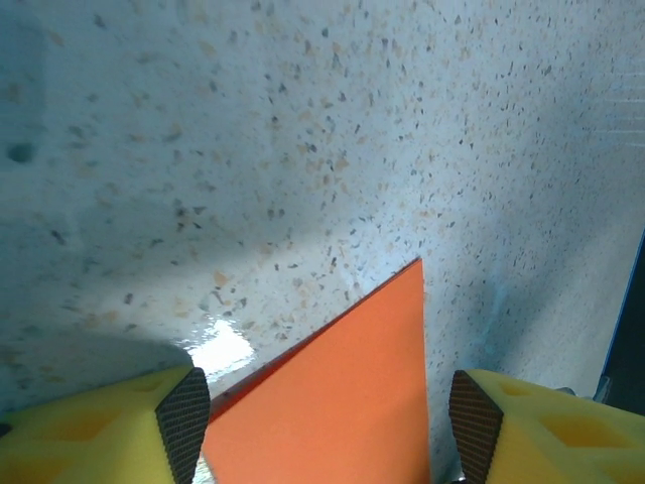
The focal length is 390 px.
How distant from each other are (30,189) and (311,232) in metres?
0.06

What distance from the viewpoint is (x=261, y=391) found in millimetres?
109

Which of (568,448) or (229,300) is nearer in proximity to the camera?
(568,448)

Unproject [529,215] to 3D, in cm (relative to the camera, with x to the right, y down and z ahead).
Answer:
(11.2, -1.4, 21.2)

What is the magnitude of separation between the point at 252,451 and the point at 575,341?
38.1 cm

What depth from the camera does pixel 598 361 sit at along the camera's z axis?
505 mm

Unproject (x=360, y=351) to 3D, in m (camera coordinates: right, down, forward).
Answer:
(0.013, 0.038, 0.136)

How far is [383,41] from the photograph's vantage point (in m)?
0.11

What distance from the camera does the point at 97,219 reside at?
71 millimetres

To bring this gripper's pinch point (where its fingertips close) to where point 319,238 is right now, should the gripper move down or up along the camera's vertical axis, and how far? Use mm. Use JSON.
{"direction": "up", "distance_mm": 35}

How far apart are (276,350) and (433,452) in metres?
0.15

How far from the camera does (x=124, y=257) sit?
0.247ft

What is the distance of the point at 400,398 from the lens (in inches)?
6.53

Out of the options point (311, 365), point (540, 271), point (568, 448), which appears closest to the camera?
point (568, 448)

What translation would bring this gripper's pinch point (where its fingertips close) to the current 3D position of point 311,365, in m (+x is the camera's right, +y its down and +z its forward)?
(-0.004, 0.004, 0.027)

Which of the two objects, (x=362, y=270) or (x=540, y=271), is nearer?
(x=362, y=270)

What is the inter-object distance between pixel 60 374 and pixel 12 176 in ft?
0.12

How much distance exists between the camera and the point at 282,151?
0.09 meters

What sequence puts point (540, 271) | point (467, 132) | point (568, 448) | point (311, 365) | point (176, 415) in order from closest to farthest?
1. point (568, 448)
2. point (176, 415)
3. point (311, 365)
4. point (467, 132)
5. point (540, 271)

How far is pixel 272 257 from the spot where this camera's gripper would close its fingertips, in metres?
0.03

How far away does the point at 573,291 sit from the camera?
32.3 centimetres

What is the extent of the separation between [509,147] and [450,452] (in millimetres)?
171

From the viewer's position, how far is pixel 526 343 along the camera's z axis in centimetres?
26.9

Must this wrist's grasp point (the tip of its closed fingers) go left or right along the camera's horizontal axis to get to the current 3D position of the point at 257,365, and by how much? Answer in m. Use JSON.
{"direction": "left", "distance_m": 0.019}

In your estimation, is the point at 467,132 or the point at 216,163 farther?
the point at 467,132

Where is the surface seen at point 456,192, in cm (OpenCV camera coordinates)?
(5.2, -1.9, 15.3)

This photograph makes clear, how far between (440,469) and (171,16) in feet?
0.81
